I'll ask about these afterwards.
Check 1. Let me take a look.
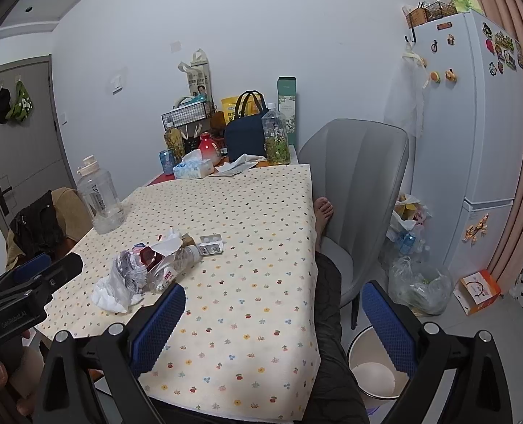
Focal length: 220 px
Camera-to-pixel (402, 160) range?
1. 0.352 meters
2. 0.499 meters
2. 0.499 meters
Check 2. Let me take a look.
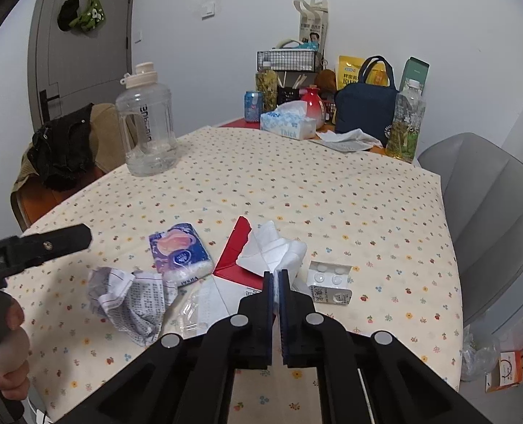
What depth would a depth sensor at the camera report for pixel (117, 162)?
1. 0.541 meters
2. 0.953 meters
1. 0.541 meters
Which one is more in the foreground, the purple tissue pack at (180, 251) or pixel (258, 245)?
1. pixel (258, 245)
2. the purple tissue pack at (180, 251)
1. pixel (258, 245)
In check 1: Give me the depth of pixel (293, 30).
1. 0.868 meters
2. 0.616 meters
1. 0.868 meters
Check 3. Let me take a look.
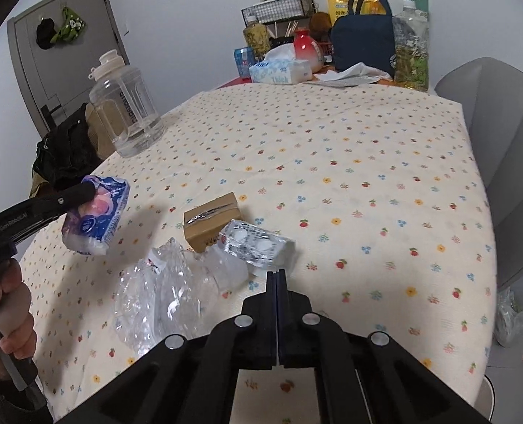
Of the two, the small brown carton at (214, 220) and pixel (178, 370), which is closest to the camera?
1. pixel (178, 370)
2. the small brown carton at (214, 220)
1. pixel (178, 370)
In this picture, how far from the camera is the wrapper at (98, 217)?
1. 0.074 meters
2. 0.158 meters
2. 0.158 meters
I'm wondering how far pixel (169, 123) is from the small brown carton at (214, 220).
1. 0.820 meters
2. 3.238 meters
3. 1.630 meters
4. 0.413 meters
4. 0.413 meters
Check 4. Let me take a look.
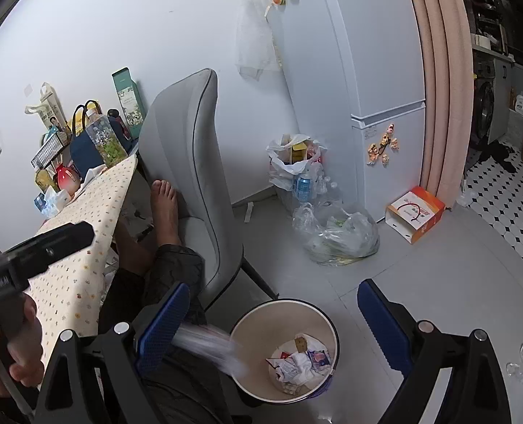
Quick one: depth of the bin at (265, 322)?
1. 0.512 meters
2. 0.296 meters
1. 0.512 meters
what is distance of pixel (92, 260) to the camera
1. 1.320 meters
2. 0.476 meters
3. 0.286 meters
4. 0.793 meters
3. 0.286 meters
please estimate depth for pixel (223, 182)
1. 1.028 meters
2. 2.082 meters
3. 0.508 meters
3. 0.508 meters
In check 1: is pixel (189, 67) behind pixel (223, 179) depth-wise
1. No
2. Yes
2. Yes
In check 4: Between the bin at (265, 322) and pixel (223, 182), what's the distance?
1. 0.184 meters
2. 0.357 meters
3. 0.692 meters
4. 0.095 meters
2. 0.357 meters
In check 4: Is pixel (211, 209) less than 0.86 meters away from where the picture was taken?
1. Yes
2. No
1. Yes
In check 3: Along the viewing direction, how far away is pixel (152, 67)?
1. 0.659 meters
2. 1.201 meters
2. 1.201 meters
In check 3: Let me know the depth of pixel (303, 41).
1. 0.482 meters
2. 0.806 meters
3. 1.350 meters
1. 0.482 meters
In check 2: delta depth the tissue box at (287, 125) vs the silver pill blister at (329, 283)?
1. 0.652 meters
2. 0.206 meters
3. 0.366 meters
3. 0.366 meters
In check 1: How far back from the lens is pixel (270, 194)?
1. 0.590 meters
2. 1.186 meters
1. 0.590 meters
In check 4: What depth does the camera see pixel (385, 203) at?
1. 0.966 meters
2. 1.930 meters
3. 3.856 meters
1. 0.966 meters
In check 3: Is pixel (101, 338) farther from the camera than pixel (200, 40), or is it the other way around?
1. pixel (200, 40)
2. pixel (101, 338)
1. pixel (200, 40)
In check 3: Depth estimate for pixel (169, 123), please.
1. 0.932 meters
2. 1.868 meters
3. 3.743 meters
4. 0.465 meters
4. 0.465 meters
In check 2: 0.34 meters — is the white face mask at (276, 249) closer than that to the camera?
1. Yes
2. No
1. Yes
